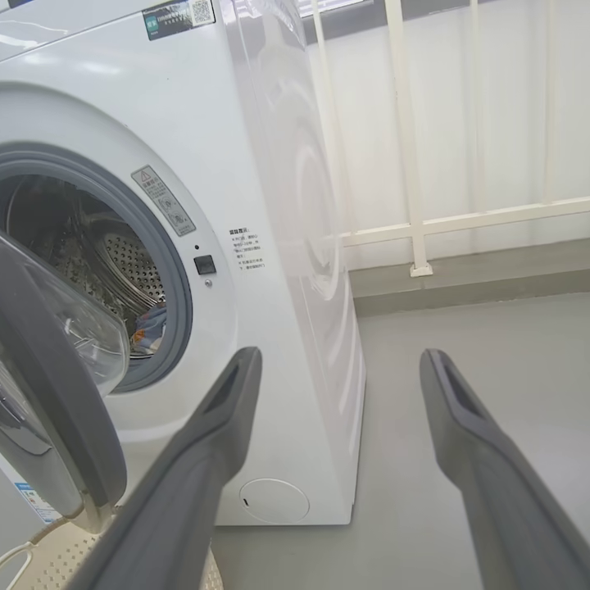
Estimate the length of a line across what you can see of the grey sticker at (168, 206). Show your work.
Actual span: about 8.3 cm
Edge pixels: (139, 169), (189, 233)
Span in pixels = sqrt((189 - 139)^2 + (233 - 169)^2) = 81 px
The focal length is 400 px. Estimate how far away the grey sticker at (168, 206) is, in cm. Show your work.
Distance = focal length * actual span / span in pixels = 400 * 8.3 / 81 = 41.0 cm
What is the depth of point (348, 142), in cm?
115.5
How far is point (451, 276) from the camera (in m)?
1.20
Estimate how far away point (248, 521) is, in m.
0.61
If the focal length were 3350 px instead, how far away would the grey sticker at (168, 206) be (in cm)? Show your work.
Distance = focal length * actual span / span in pixels = 3350 * 8.3 / 81 = 343.3 cm
